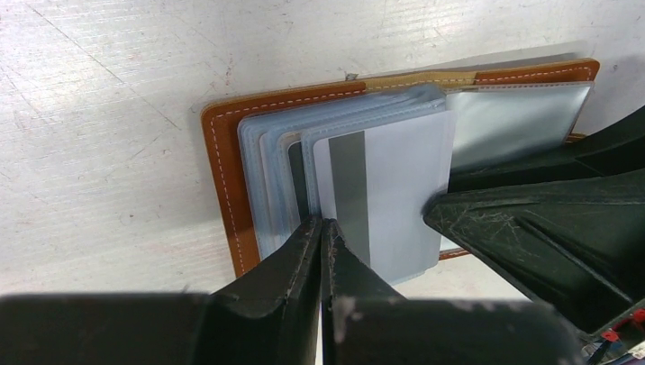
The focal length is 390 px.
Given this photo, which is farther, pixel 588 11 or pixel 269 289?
pixel 588 11

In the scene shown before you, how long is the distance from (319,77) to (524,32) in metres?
0.085

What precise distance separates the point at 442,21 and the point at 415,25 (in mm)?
11

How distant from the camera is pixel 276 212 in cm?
14.6

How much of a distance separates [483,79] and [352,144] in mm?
62

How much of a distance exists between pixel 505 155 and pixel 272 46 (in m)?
0.111

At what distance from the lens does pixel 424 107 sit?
138mm

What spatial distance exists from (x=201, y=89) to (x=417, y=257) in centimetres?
11.8

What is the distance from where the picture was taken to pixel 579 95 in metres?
0.158

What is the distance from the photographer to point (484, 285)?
0.250m

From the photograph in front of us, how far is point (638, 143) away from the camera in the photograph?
14.9 cm

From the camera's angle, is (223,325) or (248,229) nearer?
(223,325)

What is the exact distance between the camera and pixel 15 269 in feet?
0.461

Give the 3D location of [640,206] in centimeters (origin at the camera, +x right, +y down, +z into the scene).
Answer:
(11.3, 0.9, 13.3)

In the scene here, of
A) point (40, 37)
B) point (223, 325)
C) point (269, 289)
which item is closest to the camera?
point (223, 325)

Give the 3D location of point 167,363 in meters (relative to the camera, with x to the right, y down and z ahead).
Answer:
(-0.012, 0.014, 0.030)

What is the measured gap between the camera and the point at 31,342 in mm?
31

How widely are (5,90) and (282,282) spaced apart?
9.5 cm

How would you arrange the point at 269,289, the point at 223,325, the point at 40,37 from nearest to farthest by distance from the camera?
the point at 223,325, the point at 269,289, the point at 40,37

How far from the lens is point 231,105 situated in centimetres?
13.0

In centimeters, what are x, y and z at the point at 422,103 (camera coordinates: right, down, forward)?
(3.6, -2.8, 13.8)

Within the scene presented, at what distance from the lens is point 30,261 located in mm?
141

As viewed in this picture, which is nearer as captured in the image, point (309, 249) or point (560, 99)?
point (309, 249)
